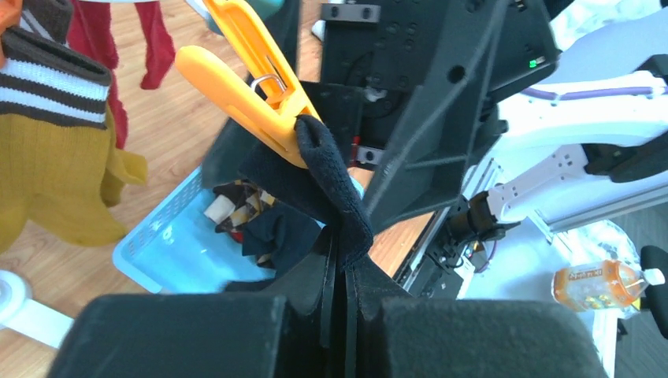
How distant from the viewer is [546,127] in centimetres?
30.8

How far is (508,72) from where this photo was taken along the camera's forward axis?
22.0cm

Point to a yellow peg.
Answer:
[253, 87]

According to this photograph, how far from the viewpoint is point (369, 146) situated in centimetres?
21.0

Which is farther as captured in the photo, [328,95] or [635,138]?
[635,138]

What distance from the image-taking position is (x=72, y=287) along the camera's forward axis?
39.0 centimetres

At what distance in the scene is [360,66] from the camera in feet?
0.65

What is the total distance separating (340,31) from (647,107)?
0.31 meters

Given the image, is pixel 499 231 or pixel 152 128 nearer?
pixel 152 128

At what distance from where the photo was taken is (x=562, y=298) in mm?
800

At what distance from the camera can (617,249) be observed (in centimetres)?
82.5

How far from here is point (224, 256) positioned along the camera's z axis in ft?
1.58

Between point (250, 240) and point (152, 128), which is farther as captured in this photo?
point (152, 128)

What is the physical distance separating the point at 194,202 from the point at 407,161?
0.42 meters

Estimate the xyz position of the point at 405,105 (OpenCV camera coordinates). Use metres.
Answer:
(0.037, -0.049, 0.190)

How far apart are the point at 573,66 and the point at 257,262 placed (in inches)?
29.58

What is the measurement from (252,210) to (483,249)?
1.722ft

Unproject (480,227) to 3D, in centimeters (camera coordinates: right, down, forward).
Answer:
(26.3, 6.6, 63.4)
